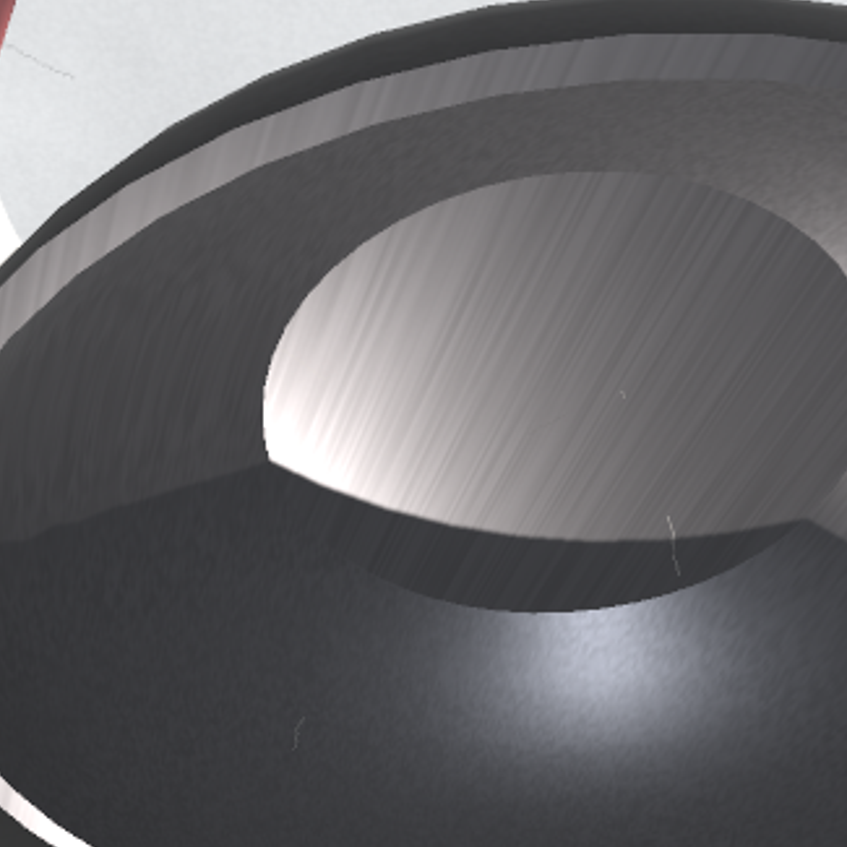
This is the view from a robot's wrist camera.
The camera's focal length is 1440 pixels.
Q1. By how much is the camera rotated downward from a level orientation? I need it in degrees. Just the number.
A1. 45

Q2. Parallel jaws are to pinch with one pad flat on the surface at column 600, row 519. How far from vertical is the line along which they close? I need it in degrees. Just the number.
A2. 0

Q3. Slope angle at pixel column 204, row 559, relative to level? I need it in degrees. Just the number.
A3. 34

